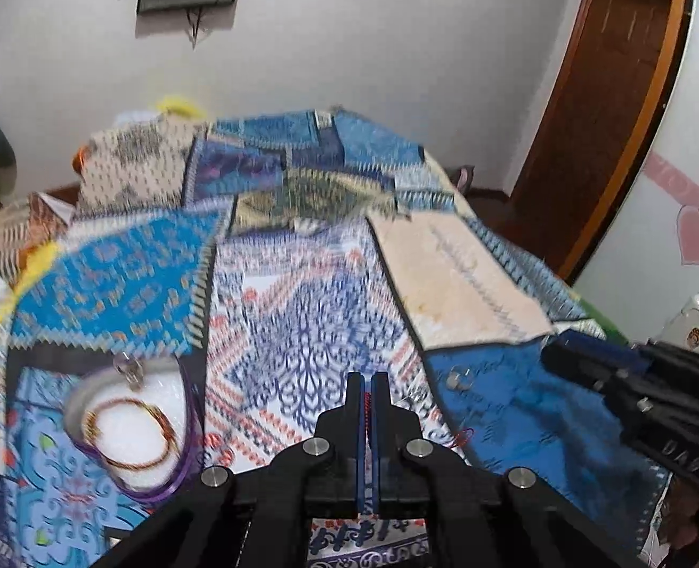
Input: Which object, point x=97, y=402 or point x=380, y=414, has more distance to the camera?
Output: point x=97, y=402
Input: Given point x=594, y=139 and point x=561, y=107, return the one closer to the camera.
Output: Point x=594, y=139 is in front.
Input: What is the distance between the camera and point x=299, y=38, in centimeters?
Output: 109.5 centimetres.
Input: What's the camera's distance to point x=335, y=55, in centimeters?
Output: 120.3 centimetres.
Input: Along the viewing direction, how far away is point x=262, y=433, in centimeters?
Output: About 16.1 centimetres from the camera.
